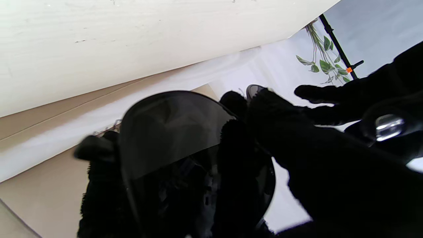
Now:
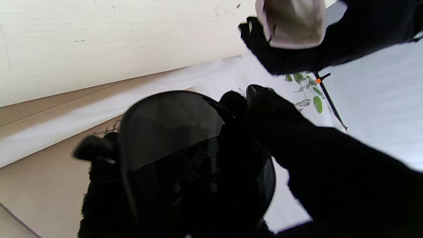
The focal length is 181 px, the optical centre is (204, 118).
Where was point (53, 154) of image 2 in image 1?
[65, 161]
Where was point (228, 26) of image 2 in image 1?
[246, 13]
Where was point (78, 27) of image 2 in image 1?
[76, 26]
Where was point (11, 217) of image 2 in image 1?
[24, 227]
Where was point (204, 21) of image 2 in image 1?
[219, 10]
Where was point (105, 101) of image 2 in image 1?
[116, 103]
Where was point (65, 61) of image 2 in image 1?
[69, 65]
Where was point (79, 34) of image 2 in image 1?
[78, 33]
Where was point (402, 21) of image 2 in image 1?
out of view
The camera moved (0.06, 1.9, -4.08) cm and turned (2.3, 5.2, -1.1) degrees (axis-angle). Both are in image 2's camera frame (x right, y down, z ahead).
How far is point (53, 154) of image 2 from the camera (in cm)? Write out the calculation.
In image 1: (65, 161)
Lens distortion: small
Without the rotation = (65, 161) rotated by (-2.3, -5.2, 1.1) degrees = (34, 169)
Shift in x = 34 - 53 = -19 px
Pixels from centre = 34 - 204 = -170 px
Depth = (focal length × move right - pixels from centre × move ahead) / shift = (181 × 0.06 - (-170) × (-4.08)) / (-19) = (10.86 - 693.6) / (-19) = -682.74 / (-19) = 35.9 cm
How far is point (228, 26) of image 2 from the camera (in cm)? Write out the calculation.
In image 1: (246, 13)
Lens distortion: small
Without the rotation = (246, 13) rotated by (-2.3, -5.2, 1.1) degrees = (230, 25)
Shift in x = 230 - 228 = 2 px, too small to triangulate
Depth by eye ≈ 45.6 cm
